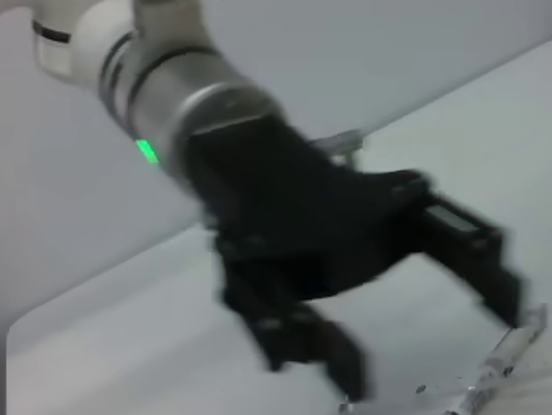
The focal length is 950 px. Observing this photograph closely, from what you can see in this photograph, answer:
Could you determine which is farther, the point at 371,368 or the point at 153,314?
the point at 153,314

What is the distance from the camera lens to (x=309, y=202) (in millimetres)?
374

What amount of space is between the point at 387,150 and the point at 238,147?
0.495m

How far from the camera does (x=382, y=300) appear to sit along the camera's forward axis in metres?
0.596

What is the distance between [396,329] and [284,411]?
0.267ft

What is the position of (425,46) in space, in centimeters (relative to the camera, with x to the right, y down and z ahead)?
(14.5, -15.7, 92.0)

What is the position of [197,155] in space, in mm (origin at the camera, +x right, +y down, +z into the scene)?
(-30, -20, 378)

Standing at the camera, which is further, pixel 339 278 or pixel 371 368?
pixel 371 368

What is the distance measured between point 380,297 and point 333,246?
23.9cm

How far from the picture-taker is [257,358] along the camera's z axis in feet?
1.969

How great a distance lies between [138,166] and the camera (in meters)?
0.878

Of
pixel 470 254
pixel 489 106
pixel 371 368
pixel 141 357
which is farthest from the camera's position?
pixel 489 106

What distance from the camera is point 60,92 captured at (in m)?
0.844

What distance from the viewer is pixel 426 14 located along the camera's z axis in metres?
0.913

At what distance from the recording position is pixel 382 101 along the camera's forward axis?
3.032ft

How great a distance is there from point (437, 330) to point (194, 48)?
0.718 feet

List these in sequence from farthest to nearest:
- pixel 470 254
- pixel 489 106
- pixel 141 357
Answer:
1. pixel 489 106
2. pixel 141 357
3. pixel 470 254

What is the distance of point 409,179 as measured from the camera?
1.301ft

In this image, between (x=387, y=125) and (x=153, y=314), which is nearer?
(x=153, y=314)

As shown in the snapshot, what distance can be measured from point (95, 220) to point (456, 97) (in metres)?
0.357

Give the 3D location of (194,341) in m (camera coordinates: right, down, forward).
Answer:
(-0.055, 0.092, 0.665)

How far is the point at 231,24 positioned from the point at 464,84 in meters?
0.241

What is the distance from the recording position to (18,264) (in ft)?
2.846
